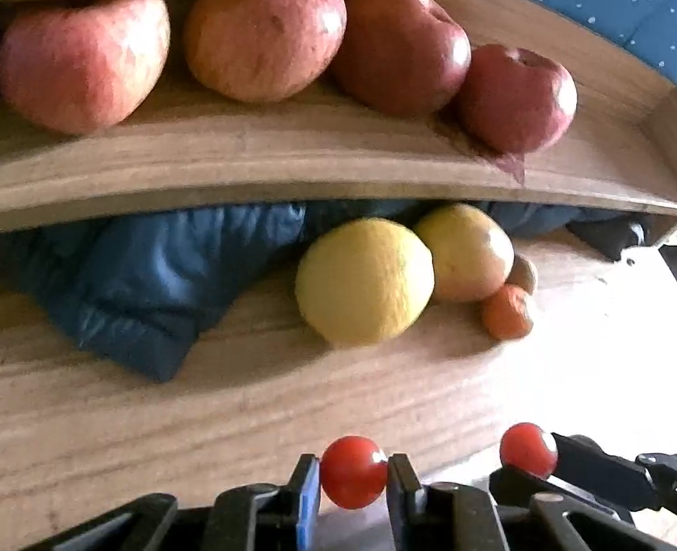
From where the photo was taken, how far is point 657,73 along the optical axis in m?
0.339

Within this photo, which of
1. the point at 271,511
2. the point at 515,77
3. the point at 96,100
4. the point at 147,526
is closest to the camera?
the point at 147,526

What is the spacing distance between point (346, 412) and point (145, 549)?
144 mm

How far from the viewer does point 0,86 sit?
0.124m

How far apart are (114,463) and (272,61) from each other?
16.2cm

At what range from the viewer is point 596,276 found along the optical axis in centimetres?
33.6

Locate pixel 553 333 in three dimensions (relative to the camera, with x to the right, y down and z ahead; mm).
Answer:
(136, 33, 281)

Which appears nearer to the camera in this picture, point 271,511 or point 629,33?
point 271,511

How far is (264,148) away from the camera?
18.3 cm

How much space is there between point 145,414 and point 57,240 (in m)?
0.078

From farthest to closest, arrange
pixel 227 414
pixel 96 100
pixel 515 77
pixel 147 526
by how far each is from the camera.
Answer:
pixel 515 77, pixel 227 414, pixel 96 100, pixel 147 526

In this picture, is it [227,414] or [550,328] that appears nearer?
[227,414]

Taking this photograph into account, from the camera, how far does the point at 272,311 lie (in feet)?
0.722

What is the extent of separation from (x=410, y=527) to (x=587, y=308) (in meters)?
0.268

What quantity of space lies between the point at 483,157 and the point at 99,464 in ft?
0.747

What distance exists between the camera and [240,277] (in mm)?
204

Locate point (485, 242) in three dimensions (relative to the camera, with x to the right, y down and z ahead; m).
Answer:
(0.072, -0.018, 0.230)

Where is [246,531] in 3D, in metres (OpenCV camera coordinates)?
(-0.017, 0.045, 0.075)

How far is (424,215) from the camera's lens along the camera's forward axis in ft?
0.774

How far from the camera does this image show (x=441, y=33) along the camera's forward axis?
0.195 m

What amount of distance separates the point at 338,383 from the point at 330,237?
65 mm

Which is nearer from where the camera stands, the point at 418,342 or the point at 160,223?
the point at 160,223

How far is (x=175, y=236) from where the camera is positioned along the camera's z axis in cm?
17.4
